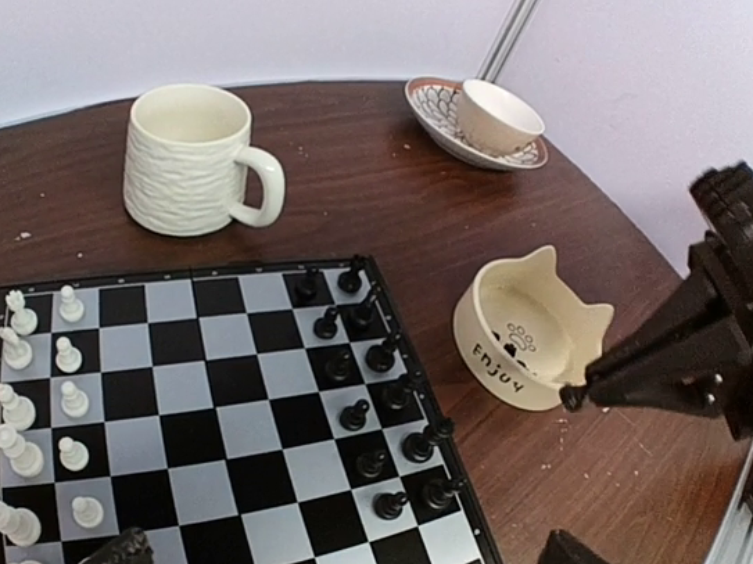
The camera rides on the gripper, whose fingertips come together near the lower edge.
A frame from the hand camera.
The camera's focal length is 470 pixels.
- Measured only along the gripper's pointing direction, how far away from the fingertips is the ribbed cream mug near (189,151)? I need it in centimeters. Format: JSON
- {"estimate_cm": 24.0}
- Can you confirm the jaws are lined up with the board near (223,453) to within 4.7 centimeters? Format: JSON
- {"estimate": false}
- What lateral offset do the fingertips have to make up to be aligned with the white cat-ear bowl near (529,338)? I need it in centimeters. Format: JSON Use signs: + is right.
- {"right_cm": 15.3}
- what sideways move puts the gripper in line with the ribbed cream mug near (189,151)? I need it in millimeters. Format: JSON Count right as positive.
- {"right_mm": -105}
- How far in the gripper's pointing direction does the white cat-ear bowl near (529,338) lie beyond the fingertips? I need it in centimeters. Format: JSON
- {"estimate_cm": 27.2}
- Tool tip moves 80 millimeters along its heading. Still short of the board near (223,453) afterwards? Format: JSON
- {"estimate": true}
